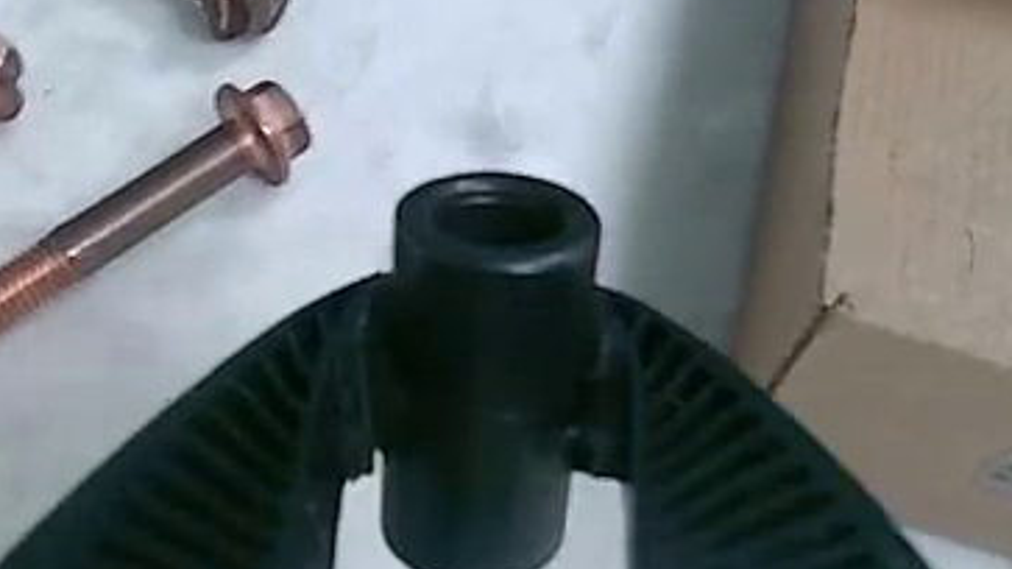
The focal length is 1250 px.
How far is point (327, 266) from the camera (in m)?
0.21
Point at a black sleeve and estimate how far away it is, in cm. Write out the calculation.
Location: (480, 469)
Edge pixels: (369, 380), (625, 380)
Apparent size = 625 − 369 = 256 px
Physical size ≈ 2.5 cm
Distance = focal length × physical size ÷ apparent size = 1250 × 2.5 ÷ 256 = 12.2 cm
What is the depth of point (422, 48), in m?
0.24
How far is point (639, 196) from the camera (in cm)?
22.7
